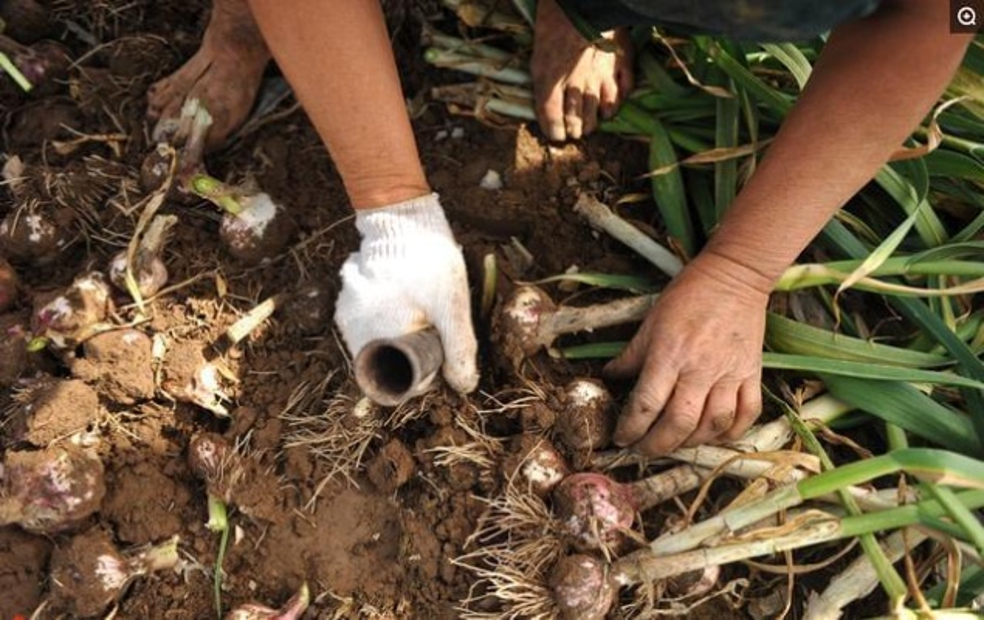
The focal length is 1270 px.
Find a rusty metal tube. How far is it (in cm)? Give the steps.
Pixel: (399, 366)
Endpoints: (360, 385), (442, 347)
Apparent size = √((442 − 360)² + (385 − 347)²) = 90 px
Real size ≈ 5.6 cm
Distance = focal length × real size / apparent size = 1270 × 5.6 / 90 = 79.0 cm
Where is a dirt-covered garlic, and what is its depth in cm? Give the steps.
Pixel: (595, 510)
Endpoints: (560, 484), (625, 533)
Apparent size = √((625 − 560)² + (533 − 484)²) = 81 px
Real size ≈ 5.2 cm
Distance = focal length × real size / apparent size = 1270 × 5.2 / 81 = 81.5 cm
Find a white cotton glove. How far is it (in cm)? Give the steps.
Pixel: (409, 284)
Endpoints: (375, 210), (459, 391)
Apparent size = √((459 − 375)² + (391 − 210)²) = 200 px
Real size ≈ 13.2 cm
Distance = focal length × real size / apparent size = 1270 × 13.2 / 200 = 83.8 cm
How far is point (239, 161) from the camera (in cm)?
97.0
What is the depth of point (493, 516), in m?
0.832
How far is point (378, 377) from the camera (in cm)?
78.4
